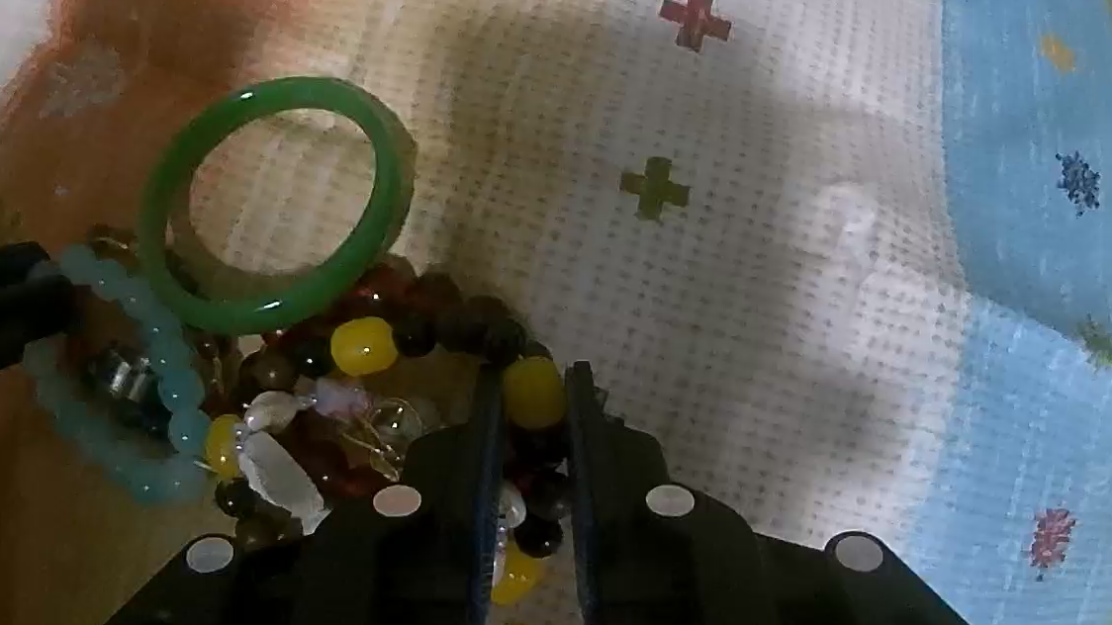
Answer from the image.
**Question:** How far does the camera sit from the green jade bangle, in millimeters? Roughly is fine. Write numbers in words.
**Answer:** One hundred twenty-three millimetres

